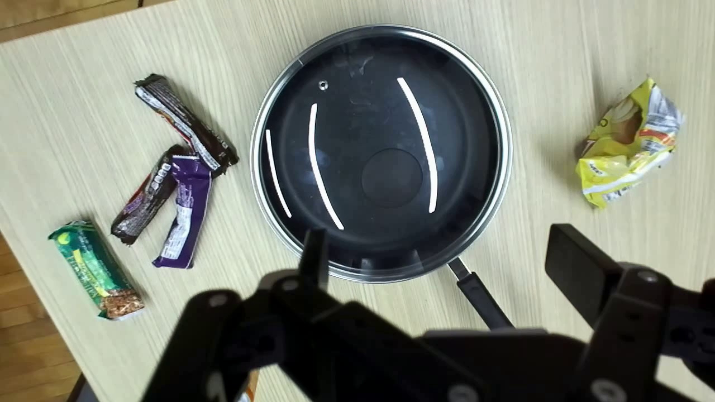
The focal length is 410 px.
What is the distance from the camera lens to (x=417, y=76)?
0.464m

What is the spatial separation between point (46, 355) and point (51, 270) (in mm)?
1151

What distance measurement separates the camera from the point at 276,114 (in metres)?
0.434

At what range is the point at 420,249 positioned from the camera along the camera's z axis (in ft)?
1.646

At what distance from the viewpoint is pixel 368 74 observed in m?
0.459

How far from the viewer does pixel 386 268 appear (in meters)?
0.482

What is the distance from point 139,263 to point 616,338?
54.2cm

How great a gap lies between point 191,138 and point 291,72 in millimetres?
141

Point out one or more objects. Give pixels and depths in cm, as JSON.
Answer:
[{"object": "purple bar", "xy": [186, 215], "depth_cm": 46.5}, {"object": "black handle", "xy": [485, 301], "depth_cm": 47.3}]

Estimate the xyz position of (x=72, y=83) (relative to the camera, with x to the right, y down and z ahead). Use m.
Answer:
(-0.311, -0.122, 0.440)

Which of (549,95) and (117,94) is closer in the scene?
(117,94)

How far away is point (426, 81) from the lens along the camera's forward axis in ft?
1.532

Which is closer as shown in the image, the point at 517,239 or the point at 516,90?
the point at 516,90

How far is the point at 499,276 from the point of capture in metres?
0.558

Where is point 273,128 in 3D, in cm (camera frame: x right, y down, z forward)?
(-9.5, -7.4, 44.2)

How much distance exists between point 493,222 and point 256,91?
1.104 ft

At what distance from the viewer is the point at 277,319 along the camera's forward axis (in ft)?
0.349

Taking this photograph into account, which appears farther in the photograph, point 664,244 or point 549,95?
point 664,244
